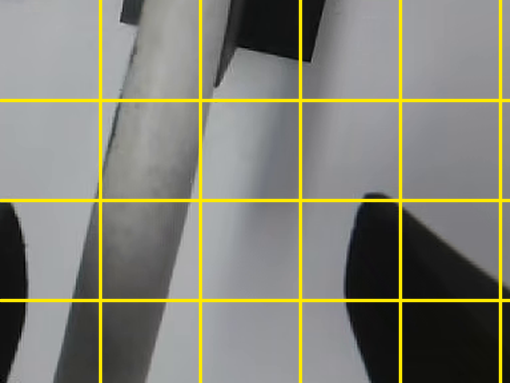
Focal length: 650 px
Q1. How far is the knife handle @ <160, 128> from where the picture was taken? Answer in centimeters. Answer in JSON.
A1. {"answer_cm": 12.1}

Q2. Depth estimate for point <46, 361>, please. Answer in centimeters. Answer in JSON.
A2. {"answer_cm": 30.3}

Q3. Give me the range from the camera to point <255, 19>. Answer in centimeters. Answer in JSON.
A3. {"answer_cm": 25.0}

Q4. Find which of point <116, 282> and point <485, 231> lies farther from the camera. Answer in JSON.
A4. {"answer": "point <485, 231>"}

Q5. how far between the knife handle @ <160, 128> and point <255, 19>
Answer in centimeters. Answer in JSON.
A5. {"answer_cm": 14.2}

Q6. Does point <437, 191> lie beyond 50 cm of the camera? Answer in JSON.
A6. {"answer": false}

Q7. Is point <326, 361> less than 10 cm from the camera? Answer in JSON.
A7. {"answer": false}

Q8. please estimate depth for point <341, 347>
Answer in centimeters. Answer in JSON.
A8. {"answer_cm": 29.7}

